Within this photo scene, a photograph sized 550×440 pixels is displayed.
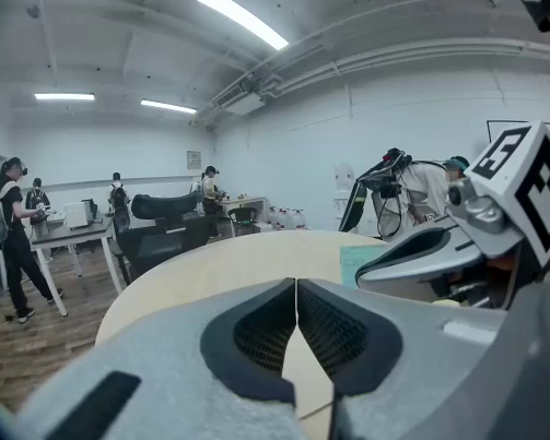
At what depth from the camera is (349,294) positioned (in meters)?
0.078

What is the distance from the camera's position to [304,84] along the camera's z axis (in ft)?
7.128

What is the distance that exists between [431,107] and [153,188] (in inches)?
221.03

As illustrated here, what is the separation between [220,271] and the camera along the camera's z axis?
584mm

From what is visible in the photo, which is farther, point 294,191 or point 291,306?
point 294,191

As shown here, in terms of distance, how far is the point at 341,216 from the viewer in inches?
98.79

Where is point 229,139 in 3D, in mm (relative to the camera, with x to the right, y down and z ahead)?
(-1286, -2147, 4086)

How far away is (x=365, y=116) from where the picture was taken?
6.567 feet

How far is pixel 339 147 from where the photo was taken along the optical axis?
2.393 m

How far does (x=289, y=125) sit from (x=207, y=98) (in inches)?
86.20

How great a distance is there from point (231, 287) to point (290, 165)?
2.892 metres

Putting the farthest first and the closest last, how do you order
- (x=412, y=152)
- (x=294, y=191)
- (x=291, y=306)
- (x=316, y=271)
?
(x=294, y=191) > (x=412, y=152) > (x=316, y=271) > (x=291, y=306)

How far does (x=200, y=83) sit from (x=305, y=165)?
9.294 feet

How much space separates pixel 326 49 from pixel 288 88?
0.965 metres

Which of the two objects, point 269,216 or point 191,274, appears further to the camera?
point 269,216

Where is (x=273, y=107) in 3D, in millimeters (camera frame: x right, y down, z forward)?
(-75, -2382, 3024)

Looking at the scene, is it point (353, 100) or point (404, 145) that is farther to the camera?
point (353, 100)

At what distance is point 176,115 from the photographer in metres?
3.378

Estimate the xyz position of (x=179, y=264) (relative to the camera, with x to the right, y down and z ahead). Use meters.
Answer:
(-0.394, 0.191, 0.647)

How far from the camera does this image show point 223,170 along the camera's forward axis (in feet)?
14.478

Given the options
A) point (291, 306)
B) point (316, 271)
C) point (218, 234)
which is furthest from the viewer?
point (218, 234)

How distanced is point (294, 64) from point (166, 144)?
3.498 meters

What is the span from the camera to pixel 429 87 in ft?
4.163
